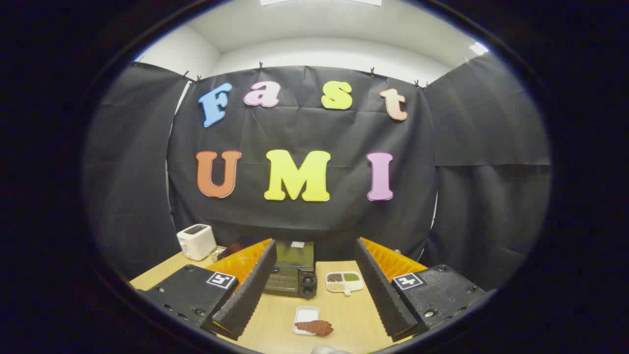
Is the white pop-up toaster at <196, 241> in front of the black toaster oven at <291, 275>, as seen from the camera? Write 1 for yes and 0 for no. 0
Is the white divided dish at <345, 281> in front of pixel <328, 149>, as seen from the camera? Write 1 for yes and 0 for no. 1
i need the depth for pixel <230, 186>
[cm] It's about 78.4 cm away.
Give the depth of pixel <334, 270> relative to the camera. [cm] Pixel <334, 270> sits about 63.6 cm away.
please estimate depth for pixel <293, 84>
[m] I'd estimate 0.835 m.
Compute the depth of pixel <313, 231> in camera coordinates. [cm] Depth: 79.2 cm.
